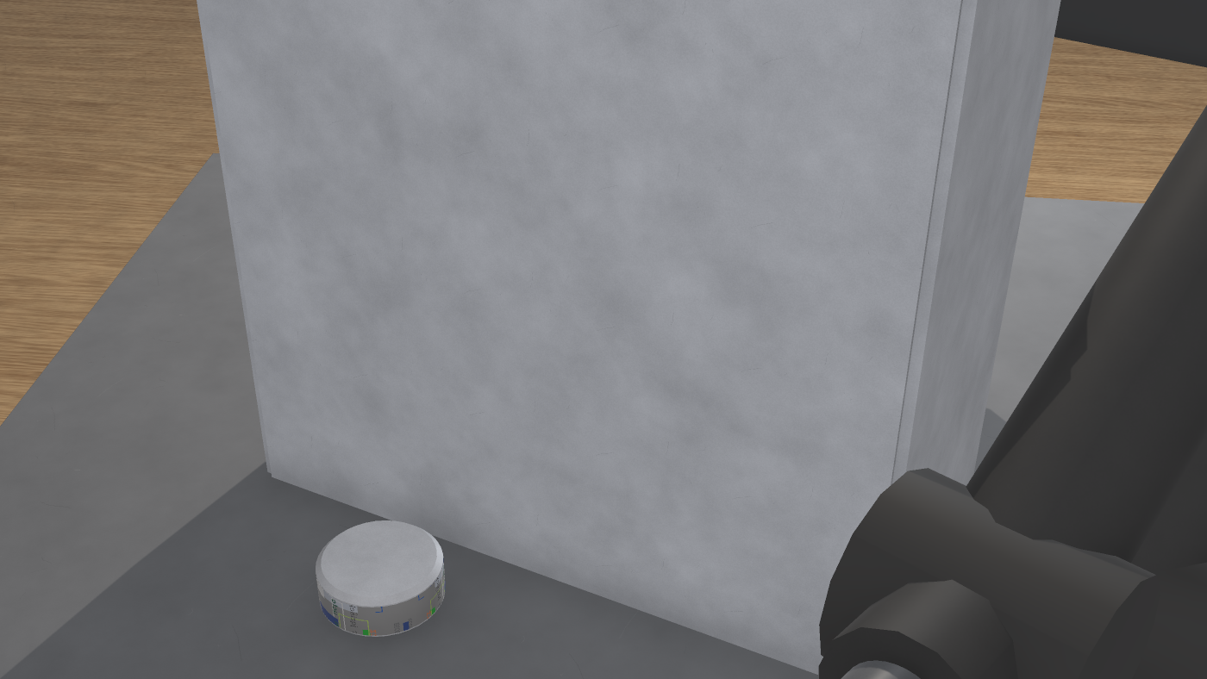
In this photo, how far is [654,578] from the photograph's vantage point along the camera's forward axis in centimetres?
95.2

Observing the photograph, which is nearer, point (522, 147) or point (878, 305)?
point (878, 305)

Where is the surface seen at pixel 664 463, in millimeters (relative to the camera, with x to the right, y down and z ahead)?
(38, 77, 898)

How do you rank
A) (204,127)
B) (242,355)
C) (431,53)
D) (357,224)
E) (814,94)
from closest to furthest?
(814,94), (431,53), (357,224), (242,355), (204,127)

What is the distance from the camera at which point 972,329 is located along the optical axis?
90.4cm

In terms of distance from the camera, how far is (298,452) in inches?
41.87

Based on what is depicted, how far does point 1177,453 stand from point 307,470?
67.3 cm

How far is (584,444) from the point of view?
0.922 m

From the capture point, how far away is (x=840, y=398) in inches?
31.97

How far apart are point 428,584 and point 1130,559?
1.659 ft

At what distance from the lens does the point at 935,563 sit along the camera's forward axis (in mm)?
546

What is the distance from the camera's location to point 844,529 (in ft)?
2.811

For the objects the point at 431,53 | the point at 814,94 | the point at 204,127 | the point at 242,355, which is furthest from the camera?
the point at 204,127

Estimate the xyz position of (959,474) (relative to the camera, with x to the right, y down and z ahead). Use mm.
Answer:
(251, 95, 1017)

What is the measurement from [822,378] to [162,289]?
740 mm

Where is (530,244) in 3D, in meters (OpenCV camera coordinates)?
(-0.044, -0.057, 0.863)

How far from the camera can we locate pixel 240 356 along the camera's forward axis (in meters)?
1.232

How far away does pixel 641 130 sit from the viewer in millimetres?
787

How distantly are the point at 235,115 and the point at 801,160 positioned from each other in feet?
1.263

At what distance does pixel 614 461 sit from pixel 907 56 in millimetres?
339

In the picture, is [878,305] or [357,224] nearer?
[878,305]

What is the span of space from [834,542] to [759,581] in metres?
0.067
